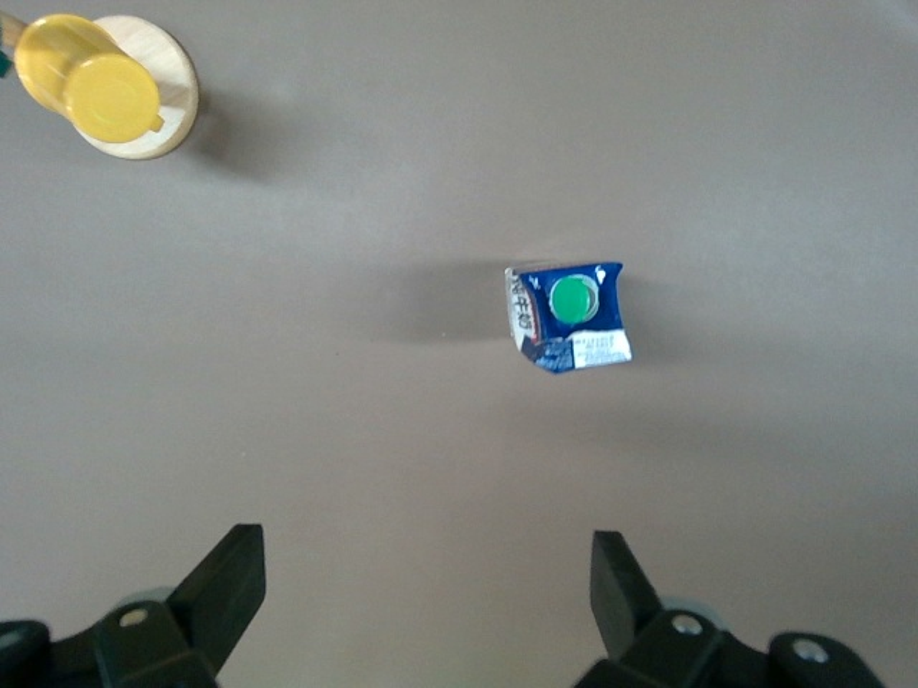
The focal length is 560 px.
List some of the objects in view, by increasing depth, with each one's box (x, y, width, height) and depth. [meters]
blue snack packet: [505, 262, 128, 112], 0.375 m
green bottle cap: [549, 275, 51, 50], 0.375 m
yellow plastic cup: [14, 14, 150, 129], 0.396 m

